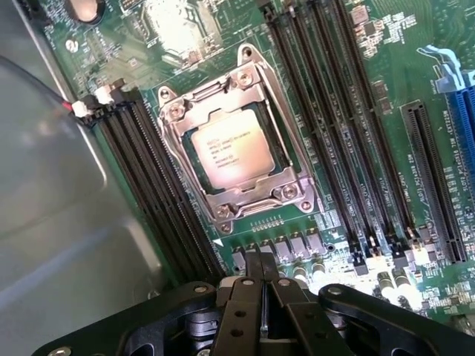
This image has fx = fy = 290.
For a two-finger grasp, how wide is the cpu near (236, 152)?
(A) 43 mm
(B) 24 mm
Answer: A
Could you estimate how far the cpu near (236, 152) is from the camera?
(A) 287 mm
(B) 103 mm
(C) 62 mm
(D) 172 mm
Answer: D
